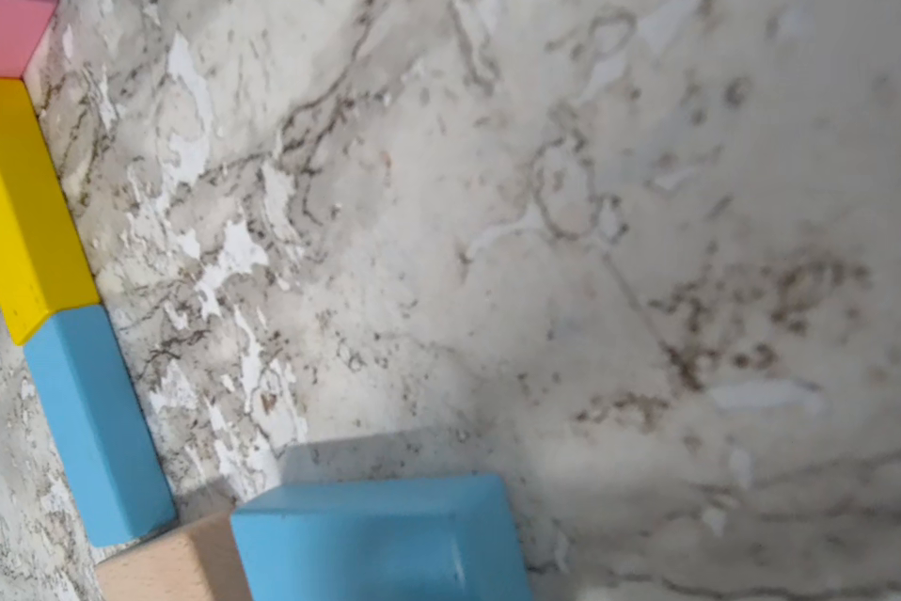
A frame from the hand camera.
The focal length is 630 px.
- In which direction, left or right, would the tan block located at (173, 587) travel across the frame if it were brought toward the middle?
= right
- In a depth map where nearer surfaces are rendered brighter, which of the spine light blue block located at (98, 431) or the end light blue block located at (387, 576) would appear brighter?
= the end light blue block
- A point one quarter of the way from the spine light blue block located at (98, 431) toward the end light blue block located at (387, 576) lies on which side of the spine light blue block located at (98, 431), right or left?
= right
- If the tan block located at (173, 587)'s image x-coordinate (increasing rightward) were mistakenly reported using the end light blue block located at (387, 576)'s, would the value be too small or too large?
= too large
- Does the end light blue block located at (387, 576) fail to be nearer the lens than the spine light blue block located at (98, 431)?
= no
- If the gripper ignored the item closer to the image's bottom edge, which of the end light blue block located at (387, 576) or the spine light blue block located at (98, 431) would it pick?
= the spine light blue block
